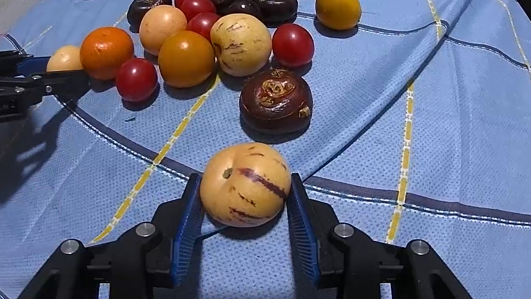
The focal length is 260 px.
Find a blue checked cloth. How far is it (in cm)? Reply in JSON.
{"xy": [443, 134], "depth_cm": 13.1}
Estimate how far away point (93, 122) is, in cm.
17.2
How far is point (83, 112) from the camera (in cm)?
17.9
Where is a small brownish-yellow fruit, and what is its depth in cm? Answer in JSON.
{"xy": [245, 186], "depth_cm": 10.0}
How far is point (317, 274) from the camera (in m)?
0.06
